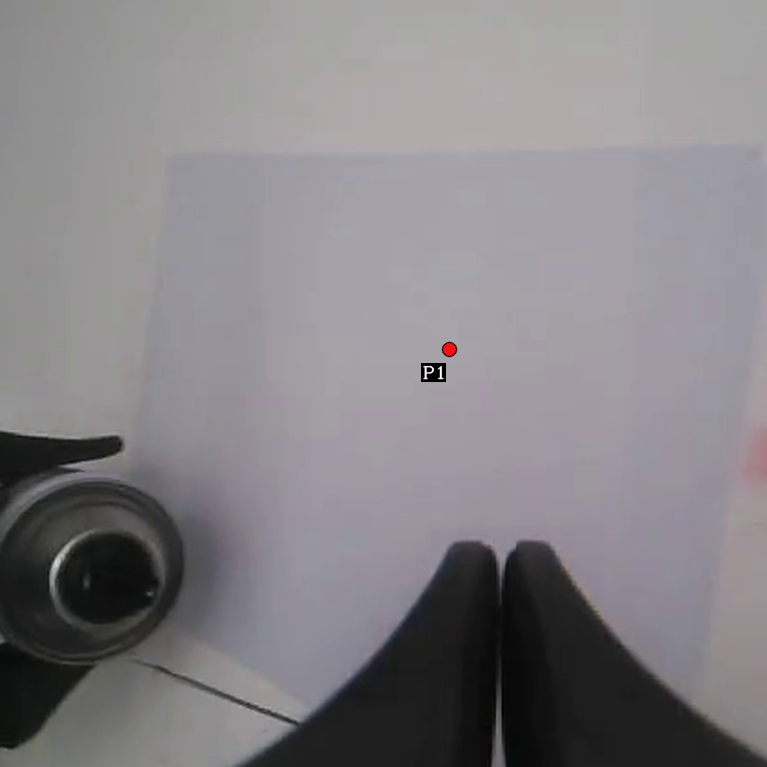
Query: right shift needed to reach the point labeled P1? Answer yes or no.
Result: no
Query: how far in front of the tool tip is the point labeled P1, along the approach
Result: 0.194 meters
